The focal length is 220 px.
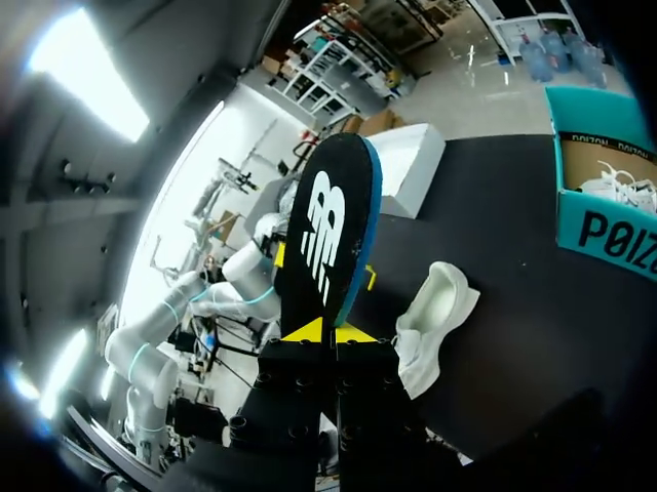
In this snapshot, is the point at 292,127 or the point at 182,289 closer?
the point at 182,289

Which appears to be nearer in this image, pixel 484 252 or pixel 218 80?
pixel 484 252

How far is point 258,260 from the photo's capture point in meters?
0.430

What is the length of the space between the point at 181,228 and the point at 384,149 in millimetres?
4659

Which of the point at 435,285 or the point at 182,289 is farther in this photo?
the point at 182,289

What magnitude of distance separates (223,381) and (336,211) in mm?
4200

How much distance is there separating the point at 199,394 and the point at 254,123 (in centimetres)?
628.9

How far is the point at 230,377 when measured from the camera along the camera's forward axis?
9.014 feet

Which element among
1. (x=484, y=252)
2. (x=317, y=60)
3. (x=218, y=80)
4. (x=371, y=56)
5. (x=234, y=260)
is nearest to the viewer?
(x=484, y=252)

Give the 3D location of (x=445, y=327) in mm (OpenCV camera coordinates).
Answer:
(186, 140, 299)

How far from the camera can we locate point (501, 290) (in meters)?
0.299

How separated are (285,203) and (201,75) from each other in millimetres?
4447

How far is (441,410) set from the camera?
0.266 meters

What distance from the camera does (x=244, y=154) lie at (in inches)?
172.01

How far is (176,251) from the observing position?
3911mm

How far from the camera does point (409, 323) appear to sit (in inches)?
12.79

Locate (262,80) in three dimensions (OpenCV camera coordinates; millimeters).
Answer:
(-1641, -3889, 3994)

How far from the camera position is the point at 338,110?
4.598m

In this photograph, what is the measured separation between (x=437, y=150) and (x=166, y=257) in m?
5.148

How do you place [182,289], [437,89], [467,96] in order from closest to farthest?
[182,289] < [467,96] < [437,89]

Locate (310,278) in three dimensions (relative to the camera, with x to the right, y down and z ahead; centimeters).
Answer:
(-1.3, 2.3, 13.6)

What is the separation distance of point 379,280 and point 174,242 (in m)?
4.839

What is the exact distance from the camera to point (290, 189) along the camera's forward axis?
152.8 centimetres
